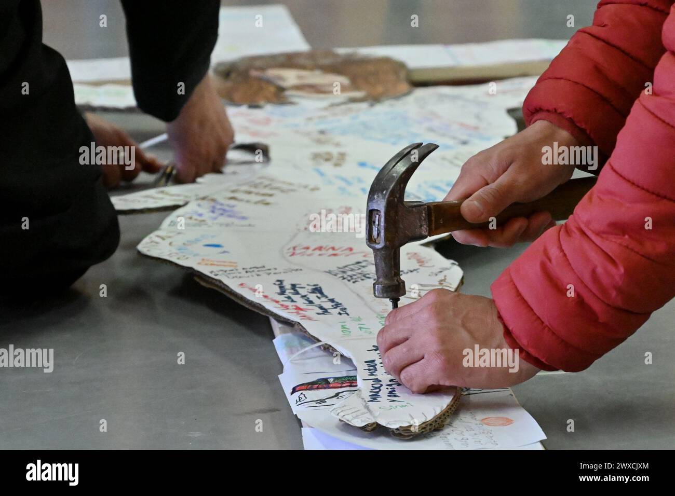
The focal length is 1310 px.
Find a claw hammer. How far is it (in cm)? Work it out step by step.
Location: (434, 216)
Edges: (366, 228), (594, 181)
Size in pixels = sqrt((594 - 366)^2 + (228 - 181)^2) = 233 px
True size: about 19.1 cm
Depth = focal length * true size / size in pixels = 1310 * 19.1 / 233 = 107.4 cm
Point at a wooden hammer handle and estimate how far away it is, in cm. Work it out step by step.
Location: (548, 203)
Edges: (429, 222), (594, 184)
Size in pixels = sqrt((594 - 429)^2 + (222 - 184)^2) = 169 px
True size: about 14.8 cm
Depth = focal length * true size / size in pixels = 1310 * 14.8 / 169 = 114.7 cm
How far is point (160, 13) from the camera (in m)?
1.553
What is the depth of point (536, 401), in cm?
109.9
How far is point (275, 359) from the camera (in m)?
1.195
